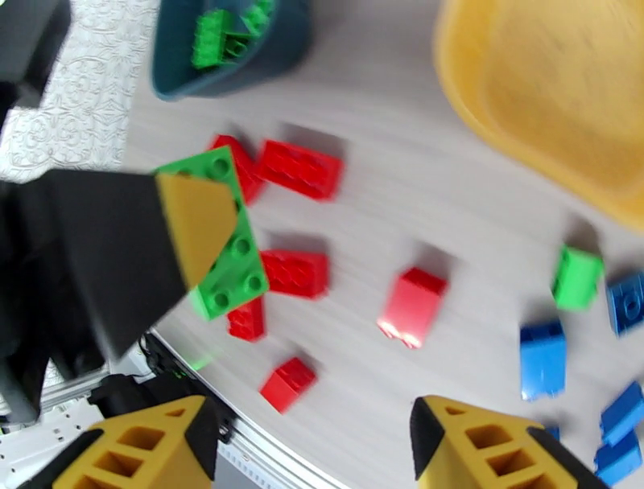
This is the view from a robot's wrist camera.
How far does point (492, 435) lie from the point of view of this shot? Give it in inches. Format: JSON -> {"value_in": 2.6}
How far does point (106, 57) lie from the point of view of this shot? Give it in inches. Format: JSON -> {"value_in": 15.5}
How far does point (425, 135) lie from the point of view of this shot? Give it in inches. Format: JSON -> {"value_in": 8.2}
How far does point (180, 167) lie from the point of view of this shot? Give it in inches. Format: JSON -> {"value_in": 4.7}
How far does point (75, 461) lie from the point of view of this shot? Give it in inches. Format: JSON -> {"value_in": 1.8}
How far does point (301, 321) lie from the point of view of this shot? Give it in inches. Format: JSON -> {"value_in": 11.4}
